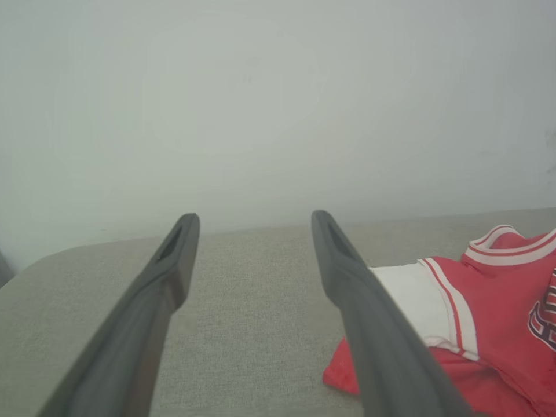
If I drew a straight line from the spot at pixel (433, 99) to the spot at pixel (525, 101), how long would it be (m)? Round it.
0.22 meters

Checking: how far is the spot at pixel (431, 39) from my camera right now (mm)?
544 millimeters

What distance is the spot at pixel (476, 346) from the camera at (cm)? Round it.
23 centimeters

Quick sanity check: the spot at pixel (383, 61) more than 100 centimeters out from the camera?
No

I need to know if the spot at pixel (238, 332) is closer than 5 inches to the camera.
No

